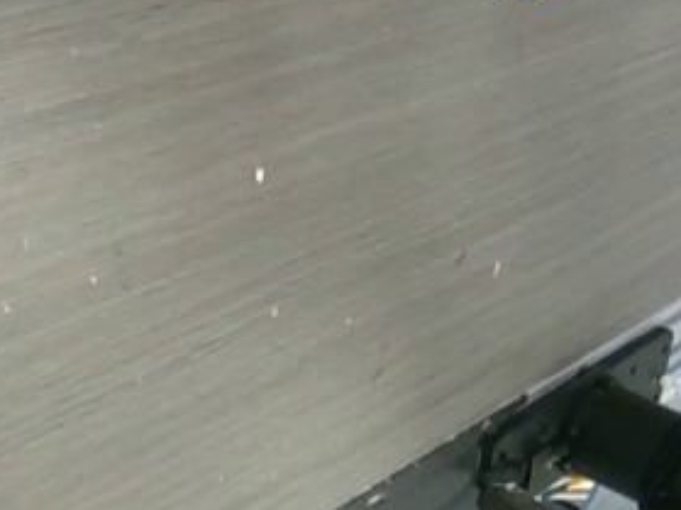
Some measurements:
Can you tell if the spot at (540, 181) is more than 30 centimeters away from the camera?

yes

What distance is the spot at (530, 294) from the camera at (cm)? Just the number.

55.4

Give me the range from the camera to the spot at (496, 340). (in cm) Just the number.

54.4

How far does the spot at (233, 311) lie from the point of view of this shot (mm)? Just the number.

388

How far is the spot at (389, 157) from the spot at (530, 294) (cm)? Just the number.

16.4

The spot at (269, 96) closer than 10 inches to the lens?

no

